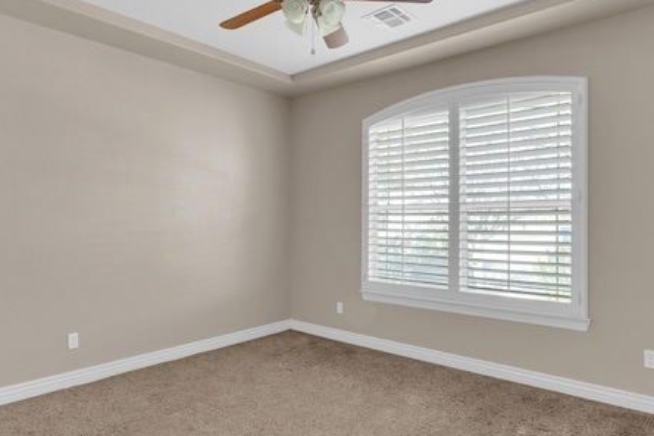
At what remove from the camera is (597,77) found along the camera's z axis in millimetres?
3237

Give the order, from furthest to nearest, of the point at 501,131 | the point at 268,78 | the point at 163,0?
the point at 268,78 > the point at 501,131 > the point at 163,0

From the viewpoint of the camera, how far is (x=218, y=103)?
14.4 ft

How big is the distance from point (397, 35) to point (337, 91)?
117cm

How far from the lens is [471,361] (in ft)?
12.3

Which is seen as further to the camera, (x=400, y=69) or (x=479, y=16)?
(x=400, y=69)

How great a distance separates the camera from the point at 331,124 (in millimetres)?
4770

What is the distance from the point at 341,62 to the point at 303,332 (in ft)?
9.03

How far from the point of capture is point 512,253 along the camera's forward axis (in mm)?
3511

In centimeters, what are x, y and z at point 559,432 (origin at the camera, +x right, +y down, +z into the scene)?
(132, 123, 267)

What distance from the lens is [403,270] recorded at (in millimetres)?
4180

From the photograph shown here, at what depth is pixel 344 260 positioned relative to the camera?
15.2ft

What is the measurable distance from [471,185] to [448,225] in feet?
1.21

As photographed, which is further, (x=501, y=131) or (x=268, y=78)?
(x=268, y=78)

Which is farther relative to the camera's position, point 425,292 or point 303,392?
point 425,292

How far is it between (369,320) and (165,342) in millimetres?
1891

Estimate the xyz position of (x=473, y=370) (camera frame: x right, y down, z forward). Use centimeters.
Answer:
(117, 123, 373)

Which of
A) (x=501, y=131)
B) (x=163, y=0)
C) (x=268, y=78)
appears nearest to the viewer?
(x=163, y=0)

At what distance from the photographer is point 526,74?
3.52m

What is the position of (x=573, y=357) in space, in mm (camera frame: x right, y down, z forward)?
(1717, 982, 3281)

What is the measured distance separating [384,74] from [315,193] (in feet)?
4.48

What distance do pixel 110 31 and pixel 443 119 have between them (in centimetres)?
264

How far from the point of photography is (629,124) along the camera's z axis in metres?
3.11
